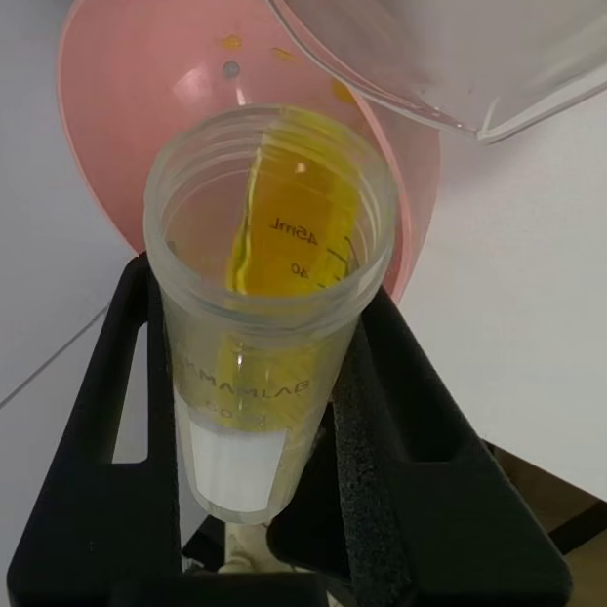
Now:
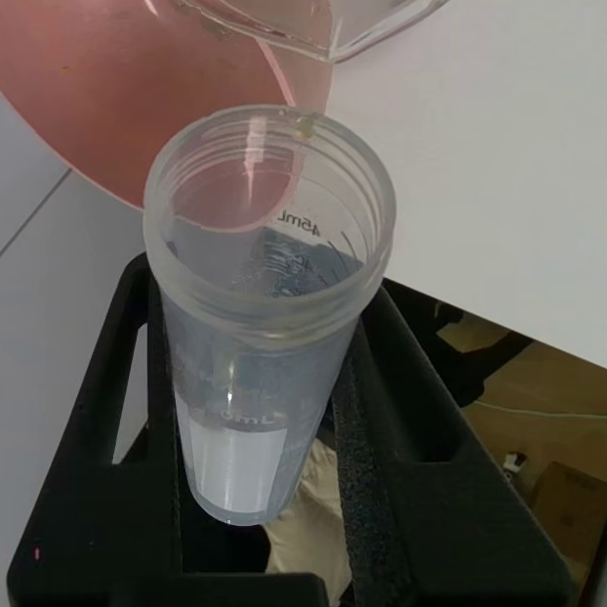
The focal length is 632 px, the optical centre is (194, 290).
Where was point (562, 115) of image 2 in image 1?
out of view
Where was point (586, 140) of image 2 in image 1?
out of view
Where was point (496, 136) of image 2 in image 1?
[600, 278]
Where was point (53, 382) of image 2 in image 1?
hidden
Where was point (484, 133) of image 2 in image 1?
[587, 274]
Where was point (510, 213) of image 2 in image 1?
out of view
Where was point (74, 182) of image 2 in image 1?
hidden
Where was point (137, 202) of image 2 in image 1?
hidden
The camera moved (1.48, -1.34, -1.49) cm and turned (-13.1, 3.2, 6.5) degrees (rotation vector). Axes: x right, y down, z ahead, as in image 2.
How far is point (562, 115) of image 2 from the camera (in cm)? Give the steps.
In image 1: out of view, so can't triangulate
Estimated depth ~ 22.3 cm
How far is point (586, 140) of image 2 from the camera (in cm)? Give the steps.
In image 1: out of view, so can't triangulate
Estimated depth ~ 22.5 cm
